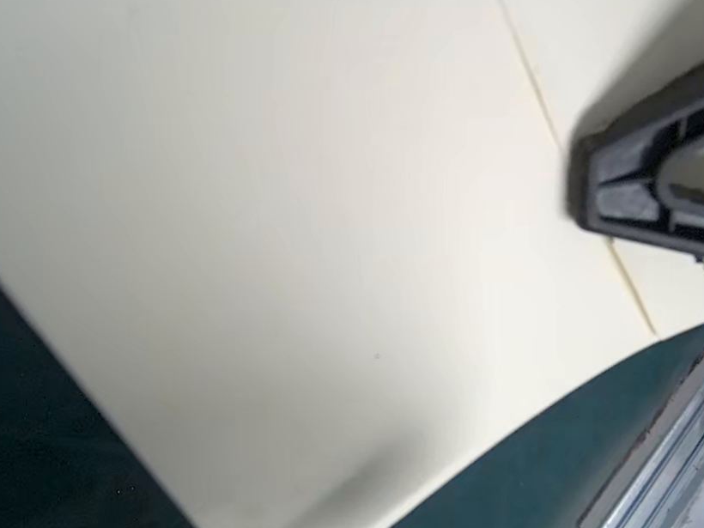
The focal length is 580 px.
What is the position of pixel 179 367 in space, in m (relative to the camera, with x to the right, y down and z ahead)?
(-0.021, 0.012, 0.073)

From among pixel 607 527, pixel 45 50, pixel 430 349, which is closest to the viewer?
pixel 45 50

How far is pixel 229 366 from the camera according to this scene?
0.254 ft

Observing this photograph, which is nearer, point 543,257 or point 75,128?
point 75,128

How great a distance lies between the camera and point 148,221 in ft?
0.21

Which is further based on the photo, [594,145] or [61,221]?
[594,145]

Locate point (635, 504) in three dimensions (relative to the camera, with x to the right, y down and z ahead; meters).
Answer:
(0.109, 0.087, 0.208)

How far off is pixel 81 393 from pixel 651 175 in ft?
0.31

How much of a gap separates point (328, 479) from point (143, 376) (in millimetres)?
39

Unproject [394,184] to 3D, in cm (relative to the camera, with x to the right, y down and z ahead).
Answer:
(0.6, -1.0, 8.2)

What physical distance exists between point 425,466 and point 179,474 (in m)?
0.05

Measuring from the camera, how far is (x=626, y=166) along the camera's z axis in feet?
0.33

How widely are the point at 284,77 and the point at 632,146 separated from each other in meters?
0.07

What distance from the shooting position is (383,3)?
0.07 m

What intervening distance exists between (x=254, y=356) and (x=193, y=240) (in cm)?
1.8

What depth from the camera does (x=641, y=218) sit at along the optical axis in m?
0.11

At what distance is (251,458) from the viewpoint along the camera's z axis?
8.5 cm

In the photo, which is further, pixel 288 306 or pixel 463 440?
pixel 463 440

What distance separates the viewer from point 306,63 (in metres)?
0.07

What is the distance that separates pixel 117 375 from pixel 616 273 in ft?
0.36

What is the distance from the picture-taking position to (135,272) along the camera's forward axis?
6.6 cm

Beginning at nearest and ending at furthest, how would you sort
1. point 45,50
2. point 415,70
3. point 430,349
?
point 45,50 < point 415,70 < point 430,349

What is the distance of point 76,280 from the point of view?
6.3 cm
